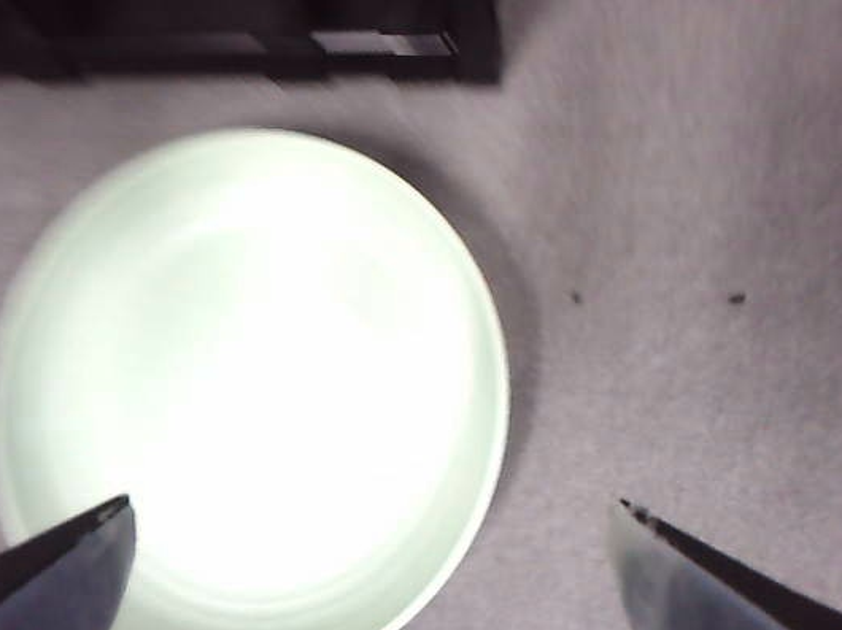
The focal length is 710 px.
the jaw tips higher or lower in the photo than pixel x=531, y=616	higher
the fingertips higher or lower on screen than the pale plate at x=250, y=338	lower
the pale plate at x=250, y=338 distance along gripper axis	0.159 m
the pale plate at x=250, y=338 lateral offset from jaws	left 0.054 m
